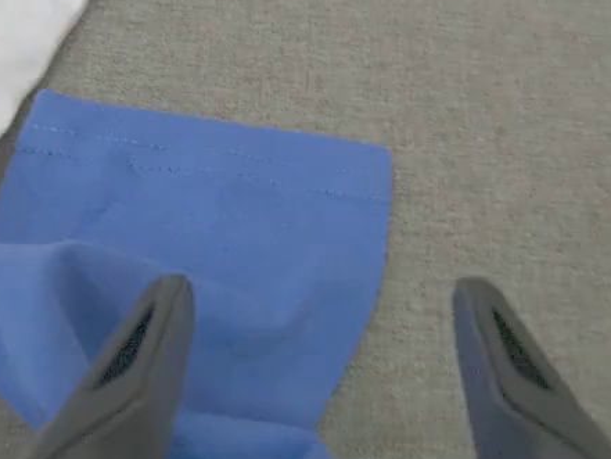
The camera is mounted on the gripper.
Would you say the spot at pixel (92, 208) sits under 3 inches away from the camera? Answer yes or no.
Answer:
No.
Is the spot at pixel (513, 100) more in the foreground than the spot at pixel (560, 347)? Answer yes or no.
Answer:
No.
distance the spot at pixel (200, 186) and the spot at pixel (92, 208)
Answer:
~1.2 inches.
What's the z-distance of the spot at pixel (470, 343) from the camera?
Answer:
~3.8 inches.
